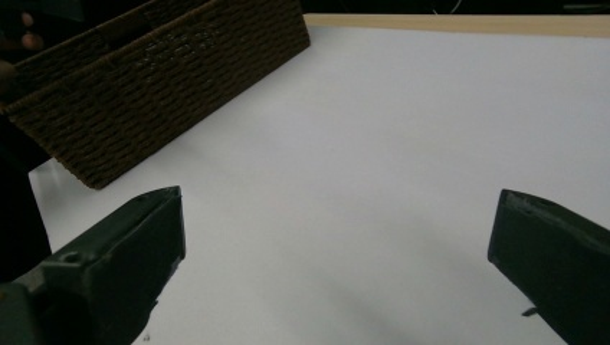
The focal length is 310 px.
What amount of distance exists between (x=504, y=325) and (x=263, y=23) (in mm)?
430

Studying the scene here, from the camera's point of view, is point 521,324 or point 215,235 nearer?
point 521,324

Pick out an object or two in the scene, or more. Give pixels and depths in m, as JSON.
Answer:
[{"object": "basket", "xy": [158, 86], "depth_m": 0.379}]

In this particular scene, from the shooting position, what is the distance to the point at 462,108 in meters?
0.29

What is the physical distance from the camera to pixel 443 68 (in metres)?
0.35

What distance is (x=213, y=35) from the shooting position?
0.40 metres

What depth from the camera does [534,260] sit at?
73 mm

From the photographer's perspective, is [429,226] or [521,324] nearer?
[521,324]

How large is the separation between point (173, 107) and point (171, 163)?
7.5 centimetres

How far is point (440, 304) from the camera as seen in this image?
180 millimetres

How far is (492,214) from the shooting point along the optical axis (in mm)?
208

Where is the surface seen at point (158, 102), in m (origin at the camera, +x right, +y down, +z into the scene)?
(-0.181, -0.086, 0.386)

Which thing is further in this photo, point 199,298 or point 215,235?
point 215,235

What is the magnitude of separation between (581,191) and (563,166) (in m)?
0.02

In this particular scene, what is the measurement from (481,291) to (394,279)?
0.158 ft

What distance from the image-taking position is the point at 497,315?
0.17 m

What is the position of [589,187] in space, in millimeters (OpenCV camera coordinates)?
(184, 10, 201)

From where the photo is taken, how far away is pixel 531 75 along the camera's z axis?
0.965ft
